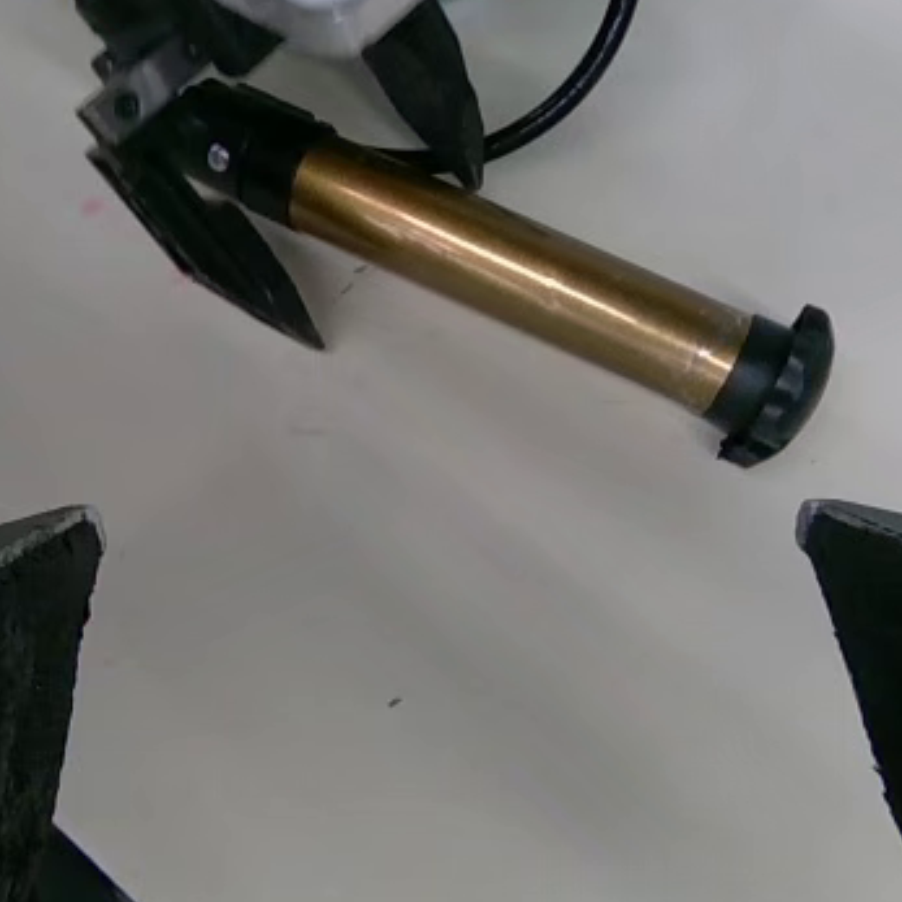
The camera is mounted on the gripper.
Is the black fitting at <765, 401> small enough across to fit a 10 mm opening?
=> no
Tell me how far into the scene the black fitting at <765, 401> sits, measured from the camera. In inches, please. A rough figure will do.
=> 10 in
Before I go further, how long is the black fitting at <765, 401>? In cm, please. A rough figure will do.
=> 5 cm
